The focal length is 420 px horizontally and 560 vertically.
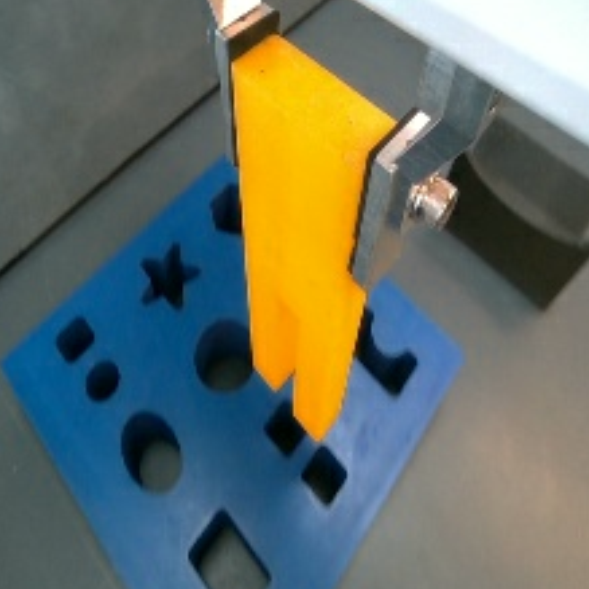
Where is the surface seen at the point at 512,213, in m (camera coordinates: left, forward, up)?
(-0.180, 0.352, 0.050)

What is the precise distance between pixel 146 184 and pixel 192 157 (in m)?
0.051

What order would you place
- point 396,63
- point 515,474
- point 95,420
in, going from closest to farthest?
point 95,420 → point 515,474 → point 396,63

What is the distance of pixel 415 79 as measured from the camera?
49.5cm

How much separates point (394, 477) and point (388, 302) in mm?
95

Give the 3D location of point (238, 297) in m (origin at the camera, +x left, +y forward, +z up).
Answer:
(0.041, 0.307, -0.001)

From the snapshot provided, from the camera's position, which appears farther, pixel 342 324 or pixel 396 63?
pixel 396 63

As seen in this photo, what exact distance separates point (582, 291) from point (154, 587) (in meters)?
0.396

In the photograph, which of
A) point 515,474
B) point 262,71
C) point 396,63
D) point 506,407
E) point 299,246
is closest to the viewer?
point 262,71

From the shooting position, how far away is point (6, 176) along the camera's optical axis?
349 millimetres

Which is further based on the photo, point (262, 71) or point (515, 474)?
point (515, 474)

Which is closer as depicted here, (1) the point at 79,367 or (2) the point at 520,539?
(1) the point at 79,367

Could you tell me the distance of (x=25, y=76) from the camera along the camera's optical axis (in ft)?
1.149

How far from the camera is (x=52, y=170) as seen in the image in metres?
0.371

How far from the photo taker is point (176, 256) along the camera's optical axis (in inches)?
13.02

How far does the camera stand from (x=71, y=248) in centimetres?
37.3

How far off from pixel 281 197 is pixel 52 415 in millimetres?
209

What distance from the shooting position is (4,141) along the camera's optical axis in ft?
1.135

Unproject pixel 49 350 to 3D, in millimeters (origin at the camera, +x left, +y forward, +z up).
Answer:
(167, 280, -29)

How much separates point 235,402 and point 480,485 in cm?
18.7

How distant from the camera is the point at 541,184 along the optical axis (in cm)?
41.8

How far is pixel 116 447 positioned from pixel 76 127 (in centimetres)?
24.2

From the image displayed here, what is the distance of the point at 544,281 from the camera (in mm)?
363
